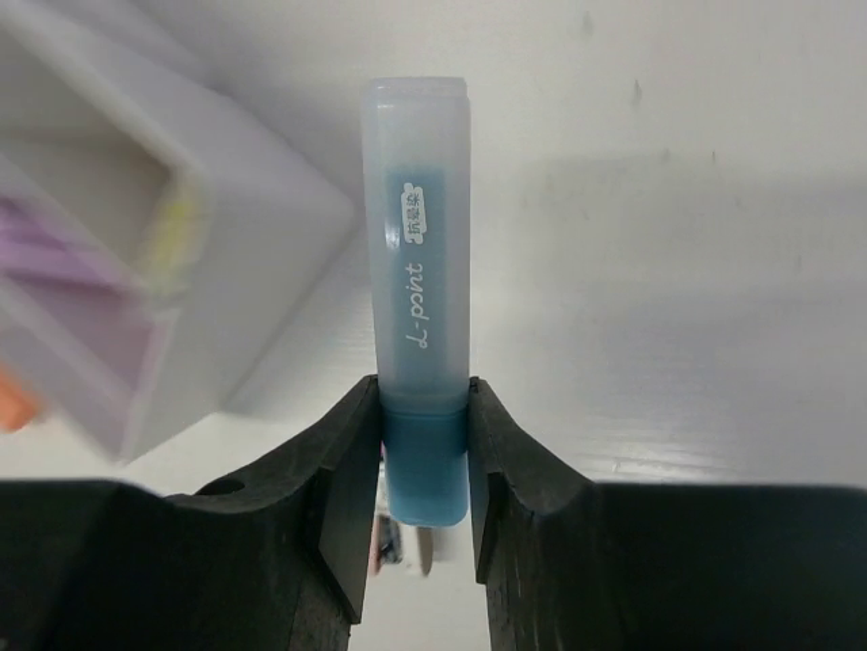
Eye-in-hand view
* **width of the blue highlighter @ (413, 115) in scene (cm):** 2.3
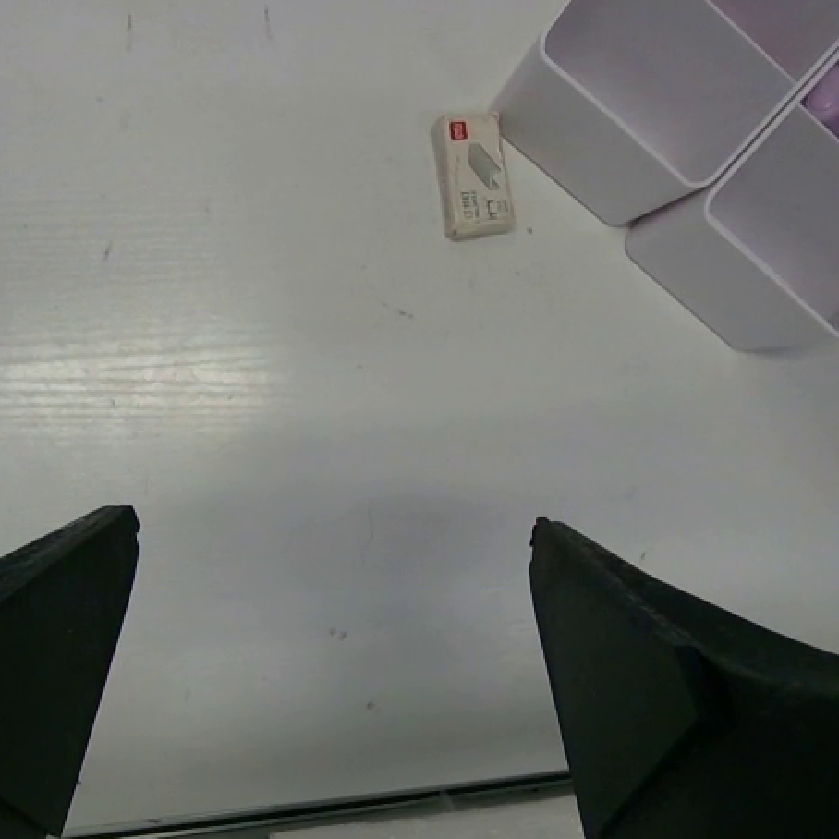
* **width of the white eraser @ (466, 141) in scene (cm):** 3.2
